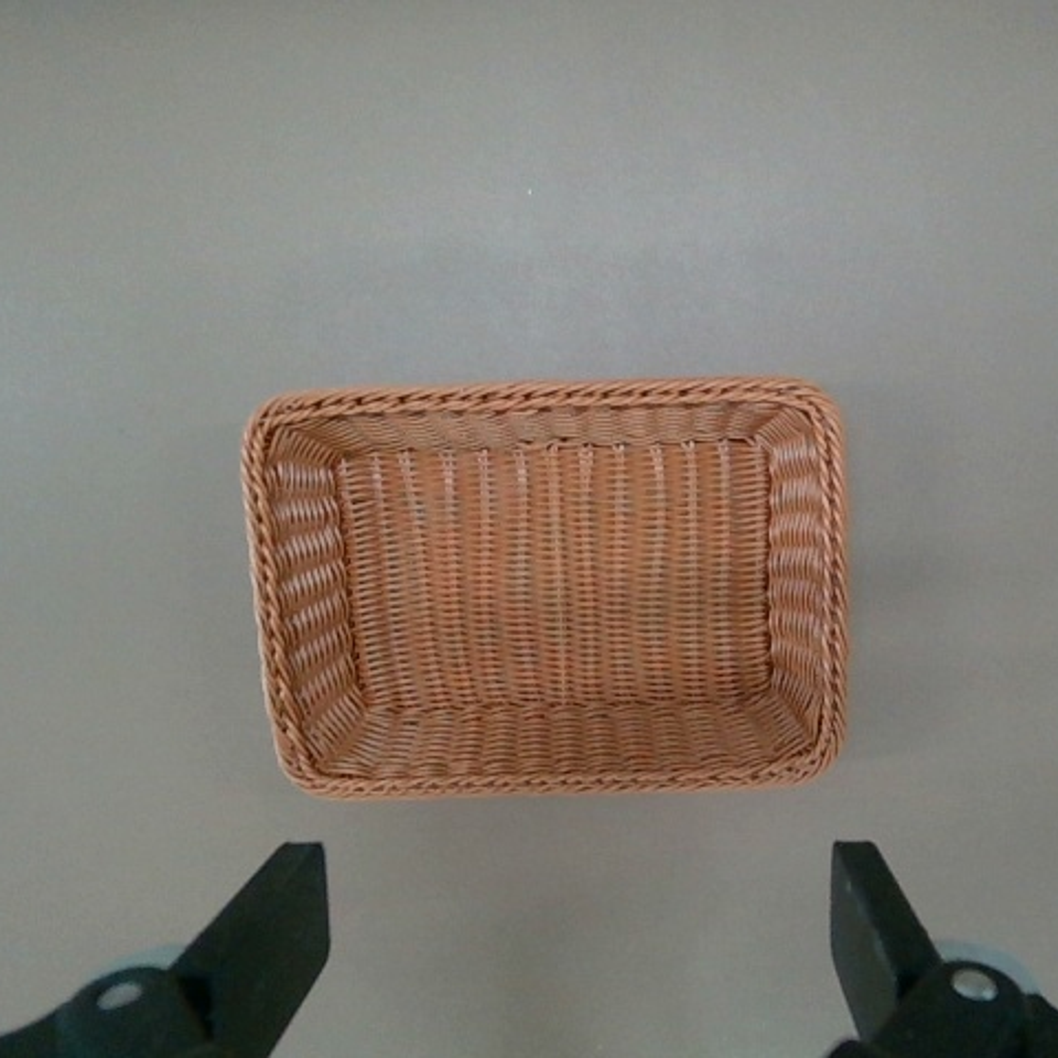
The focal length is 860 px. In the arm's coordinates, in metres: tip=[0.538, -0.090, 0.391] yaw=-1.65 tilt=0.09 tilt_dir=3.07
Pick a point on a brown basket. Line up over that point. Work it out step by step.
Brown basket: pixel (532, 585)
Spot straight below the gripper: (618, 527)
Gap right in the image ≈ -0.056 m
Gap up in the image ≈ -0.037 m
Image right, in the arm's axes = (cos(yaw), sin(yaw)) = (cos(-1.65), sin(-1.65)) = (-0.079, -0.997)
Image up, in the arm's axes = (-sin(yaw), cos(yaw)) = (0.997, -0.079)
Move = gap right × image right + gap up × image up = -0.056 × (-0.079, -0.997) + (-0.037) × (0.997, -0.079) = (-0.032, 0.059) m
Target = tip + move = (0.538, -0.090) + (-0.032, 0.059) = (0.506, -0.031) m
Distance to move = √((-0.032)² + 0.059²) = 0.067 m
Lined up before the move (within 0.02 m)? 0.067 ≥ 0.02, so no
